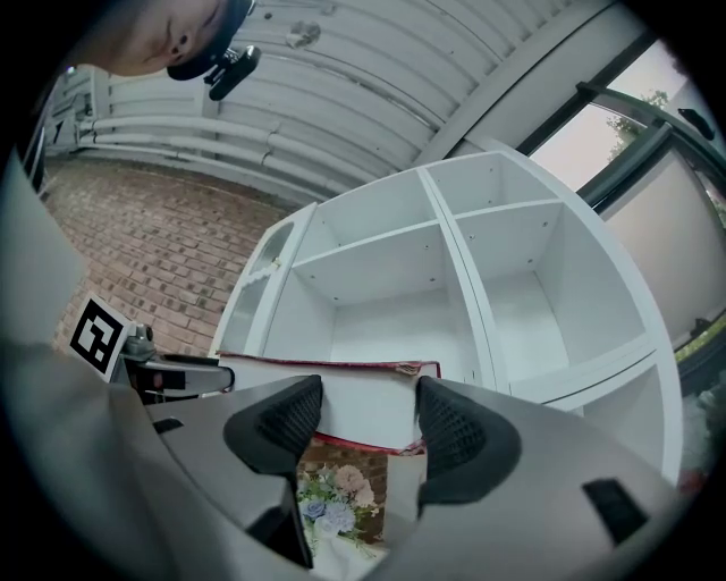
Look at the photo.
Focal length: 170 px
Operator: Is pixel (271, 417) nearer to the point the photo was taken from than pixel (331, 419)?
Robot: Yes.
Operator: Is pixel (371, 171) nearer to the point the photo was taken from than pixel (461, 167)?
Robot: No.
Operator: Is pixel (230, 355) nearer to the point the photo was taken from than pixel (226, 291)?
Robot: Yes.
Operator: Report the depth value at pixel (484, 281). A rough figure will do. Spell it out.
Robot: Eighteen inches.
